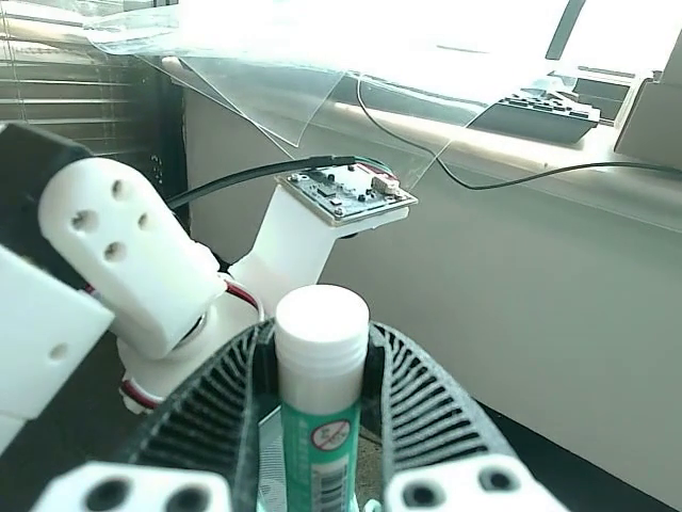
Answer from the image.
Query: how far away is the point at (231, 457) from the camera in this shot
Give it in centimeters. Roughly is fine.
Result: 9 cm
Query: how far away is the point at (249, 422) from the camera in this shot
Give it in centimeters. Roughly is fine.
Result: 9 cm
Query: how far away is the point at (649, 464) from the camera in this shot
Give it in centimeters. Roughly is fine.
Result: 39 cm
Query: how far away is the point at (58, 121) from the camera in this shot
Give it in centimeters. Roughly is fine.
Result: 60 cm
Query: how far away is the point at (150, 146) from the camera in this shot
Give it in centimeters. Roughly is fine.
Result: 70 cm
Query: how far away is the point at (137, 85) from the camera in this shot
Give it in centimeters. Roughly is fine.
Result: 66 cm
